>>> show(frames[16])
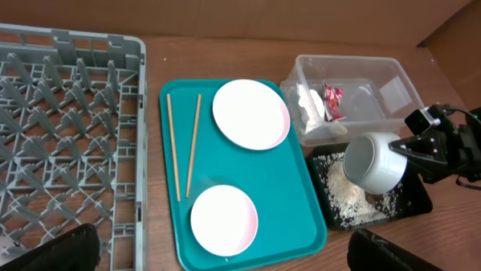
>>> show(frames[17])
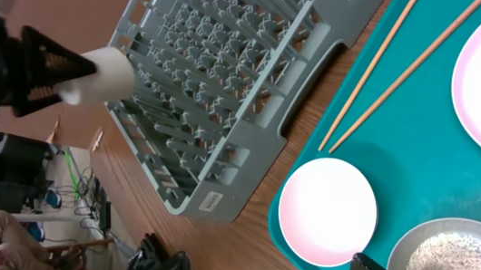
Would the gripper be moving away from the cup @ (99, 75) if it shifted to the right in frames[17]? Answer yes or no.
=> Yes
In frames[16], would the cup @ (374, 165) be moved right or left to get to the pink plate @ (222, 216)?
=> left
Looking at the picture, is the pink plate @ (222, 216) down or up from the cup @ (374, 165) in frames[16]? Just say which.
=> down
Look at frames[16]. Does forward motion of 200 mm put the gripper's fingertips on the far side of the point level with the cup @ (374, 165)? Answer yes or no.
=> No
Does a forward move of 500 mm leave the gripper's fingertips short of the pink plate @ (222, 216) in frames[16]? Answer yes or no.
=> No
